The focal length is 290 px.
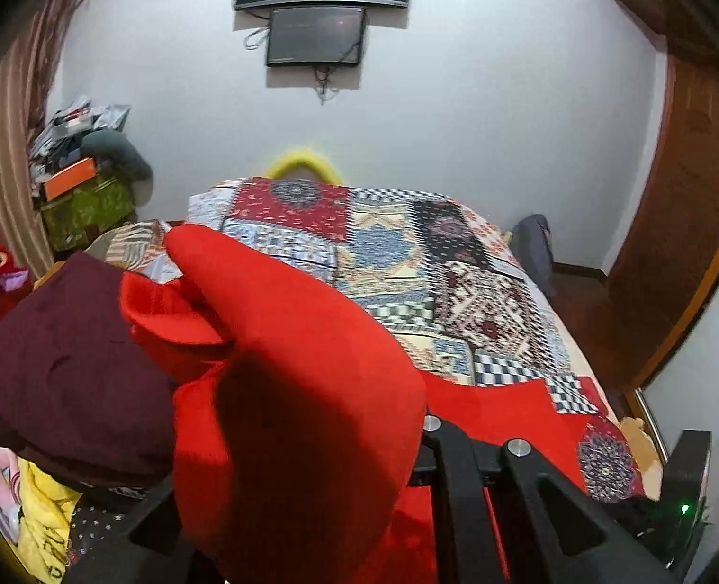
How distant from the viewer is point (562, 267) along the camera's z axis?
5.248ft

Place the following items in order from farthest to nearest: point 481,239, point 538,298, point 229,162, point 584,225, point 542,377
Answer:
point 584,225
point 229,162
point 481,239
point 538,298
point 542,377

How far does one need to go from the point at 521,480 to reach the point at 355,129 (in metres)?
1.337

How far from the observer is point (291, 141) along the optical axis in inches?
45.94

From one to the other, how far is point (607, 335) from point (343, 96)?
5.938 ft

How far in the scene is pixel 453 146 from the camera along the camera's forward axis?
1.187 metres

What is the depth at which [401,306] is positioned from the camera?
17.46 inches

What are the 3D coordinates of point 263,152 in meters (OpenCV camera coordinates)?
(-0.451, -0.646, 1.189)

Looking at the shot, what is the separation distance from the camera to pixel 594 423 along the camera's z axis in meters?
0.282

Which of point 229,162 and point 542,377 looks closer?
point 542,377

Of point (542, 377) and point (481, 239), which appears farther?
point (481, 239)

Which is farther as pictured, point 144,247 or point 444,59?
point 444,59

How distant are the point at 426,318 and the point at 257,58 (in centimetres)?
128.2

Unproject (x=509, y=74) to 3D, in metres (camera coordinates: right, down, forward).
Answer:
(0.690, -1.020, 0.929)

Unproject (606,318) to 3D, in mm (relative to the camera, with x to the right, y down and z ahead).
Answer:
(1494, 158, 1278)

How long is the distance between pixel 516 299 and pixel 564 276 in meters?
1.521

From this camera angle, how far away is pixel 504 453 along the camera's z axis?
0.060m

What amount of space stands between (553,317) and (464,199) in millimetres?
1023

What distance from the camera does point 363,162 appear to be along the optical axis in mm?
1243

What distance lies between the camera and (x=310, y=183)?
24.39 inches

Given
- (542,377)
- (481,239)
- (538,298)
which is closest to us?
(542,377)

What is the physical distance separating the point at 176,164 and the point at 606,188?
248.7cm

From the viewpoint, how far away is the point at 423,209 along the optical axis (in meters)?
0.645
